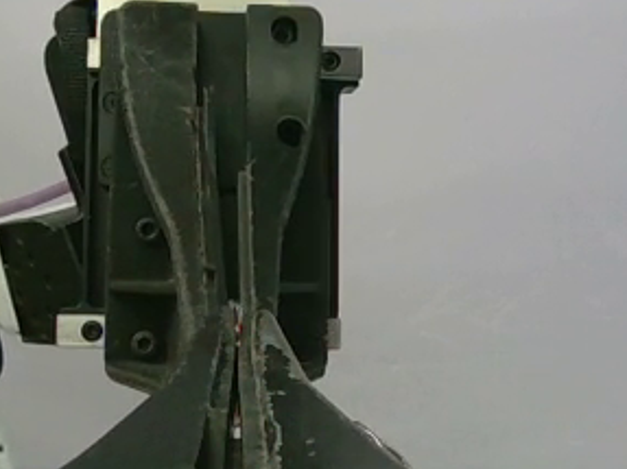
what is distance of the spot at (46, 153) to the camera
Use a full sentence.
The image puts the spot at (46, 153) at a depth of 73.5 centimetres.

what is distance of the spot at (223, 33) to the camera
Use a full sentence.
The image puts the spot at (223, 33) at a depth of 23.1 centimetres.

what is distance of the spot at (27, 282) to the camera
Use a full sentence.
The image puts the spot at (27, 282) at a depth of 36.9 centimetres.

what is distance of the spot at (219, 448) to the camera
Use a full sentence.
The image puts the spot at (219, 448) at a depth of 8.9 centimetres.

